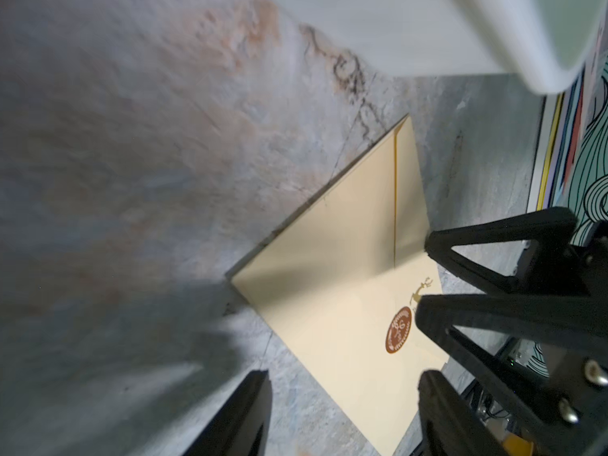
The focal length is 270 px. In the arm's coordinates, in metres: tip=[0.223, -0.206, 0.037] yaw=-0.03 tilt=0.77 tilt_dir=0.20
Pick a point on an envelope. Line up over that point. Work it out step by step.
Envelope: pixel (335, 284)
Spot straight below the gripper: (294, 335)
Offset right in the image ≈ 0.024 m
Offset up in the image ≈ 0.015 m
Image right, in the arm's axes = (cos(yaw), sin(yaw)) = (cos(-0.03), sin(-0.03)) = (1.000, -0.030)
Image up, in the arm's axes = (-sin(yaw), cos(yaw)) = (0.030, 1.000)
Move = offset right · image right + offset up · image up = 0.024 · (1.000, -0.030) + 0.015 · (0.030, 1.000) = (0.024, 0.014) m
New position = tip + move = (0.223, -0.206) + (0.024, 0.014) = (0.247, -0.192) m
Distance to move = √(0.024² + 0.014²) = 0.028 m
Lined up before moving (within 0.02 m)? 0.028 ≥ 0.02, so no
